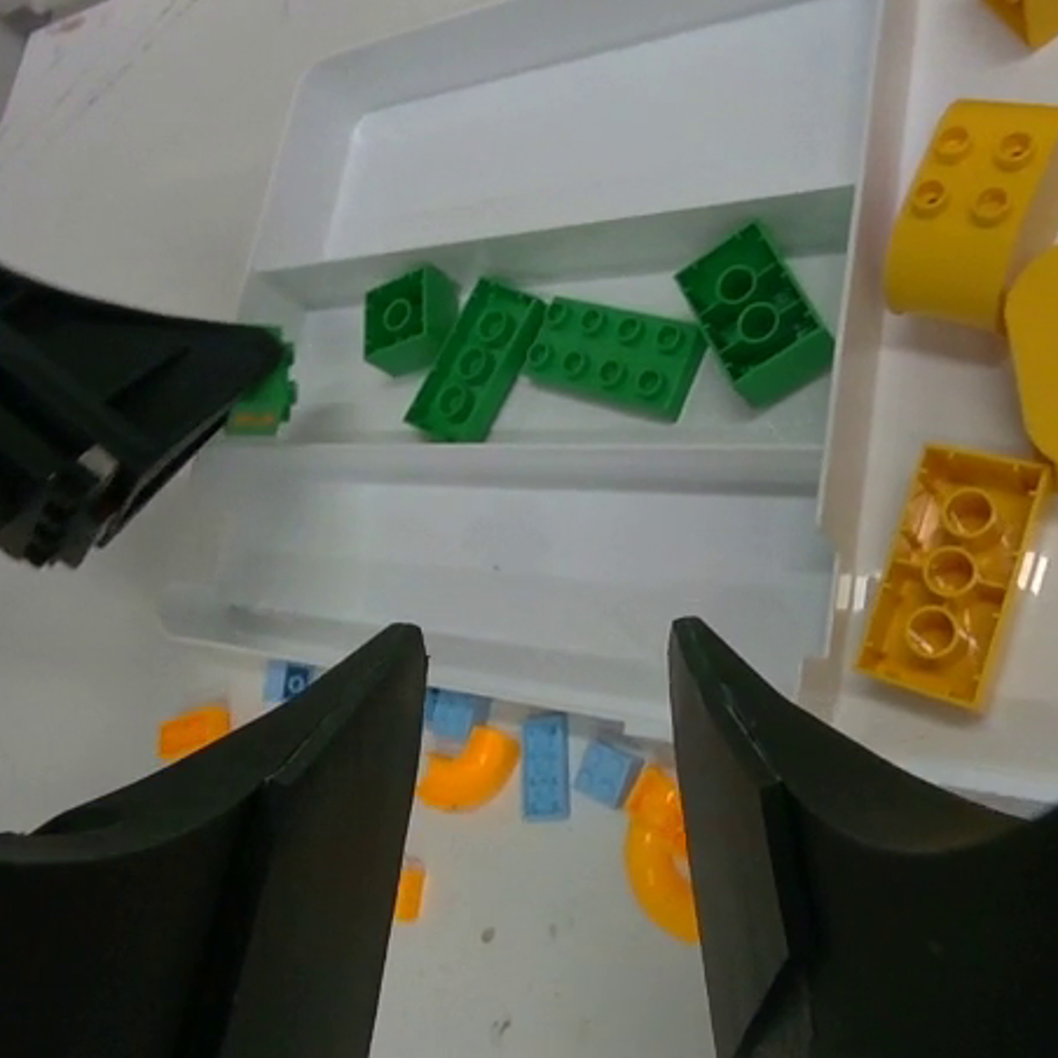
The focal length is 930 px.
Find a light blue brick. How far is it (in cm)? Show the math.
Pixel: (544, 731)
Edges: (546, 715), (546, 820)
Size in the image = 820 - 715 = 105 px
Actual size ~ 3.3 cm
Distance from the camera = focal length * actual size / size in the image = 930 * 3.3 / 105 = 29.2 cm
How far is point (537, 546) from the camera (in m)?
0.322
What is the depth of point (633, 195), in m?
0.343
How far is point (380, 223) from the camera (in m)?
0.412
